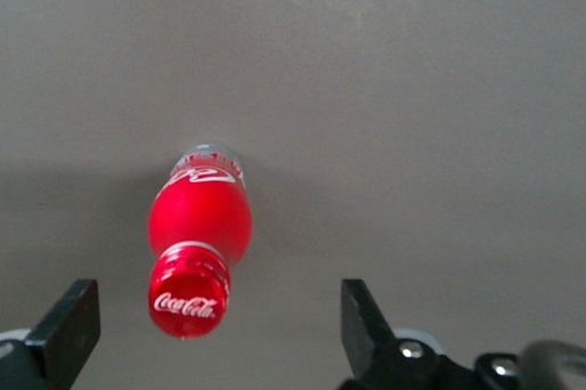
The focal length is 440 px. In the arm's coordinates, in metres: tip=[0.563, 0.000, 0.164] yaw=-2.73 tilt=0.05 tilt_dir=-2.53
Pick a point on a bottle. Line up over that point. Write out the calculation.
Bottle: pixel (200, 220)
Spot straight below the gripper: (214, 289)
Offset right in the image ≈ -0.005 m
Offset up in the image ≈ 0.018 m
Image right, in the arm's axes = (cos(yaw), sin(yaw)) = (cos(-2.73), sin(-2.73)) = (-0.916, -0.400)
Image up, in the arm's axes = (-sin(yaw), cos(yaw)) = (0.400, -0.916)
Move = offset right * image right + offset up * image up = -0.005 * (-0.916, -0.400) + 0.018 * (0.400, -0.916) = (0.012, -0.014) m
Target = tip + move = (0.563, 0.000) + (0.012, -0.014) = (0.575, -0.014) m
Distance to move = sqrt(0.012^2 + (-0.014)^2) = 0.018 m
Lined up already (within 0.02 m)? 0.018 < 0.02, so yes
